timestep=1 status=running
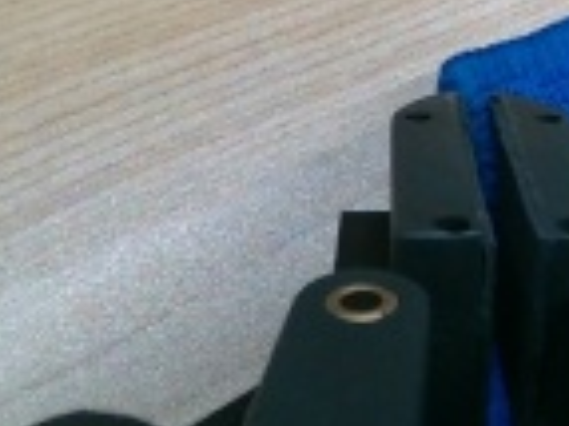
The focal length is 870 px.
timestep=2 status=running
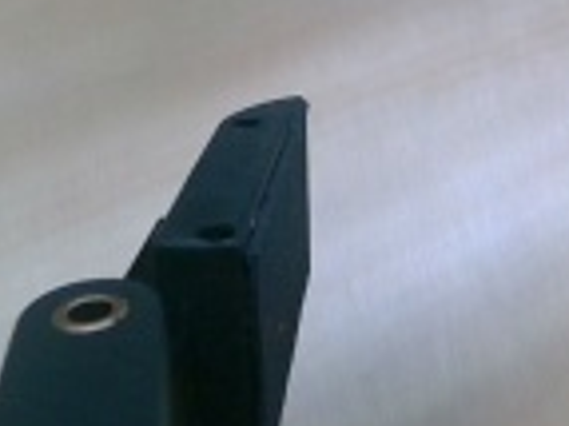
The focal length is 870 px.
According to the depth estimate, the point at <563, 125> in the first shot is 91 millimetres from the camera.
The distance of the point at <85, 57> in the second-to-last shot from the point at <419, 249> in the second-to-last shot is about 65 millimetres.
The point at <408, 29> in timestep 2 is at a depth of 185 millimetres.
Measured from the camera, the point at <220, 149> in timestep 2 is 91 millimetres away.
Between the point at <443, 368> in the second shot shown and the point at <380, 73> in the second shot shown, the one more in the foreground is the point at <443, 368> in the second shot shown.
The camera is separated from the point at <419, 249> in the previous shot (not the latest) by 76 millimetres.
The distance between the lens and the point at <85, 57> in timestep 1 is 122 millimetres.
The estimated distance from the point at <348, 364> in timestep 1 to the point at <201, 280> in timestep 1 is 47 millimetres.
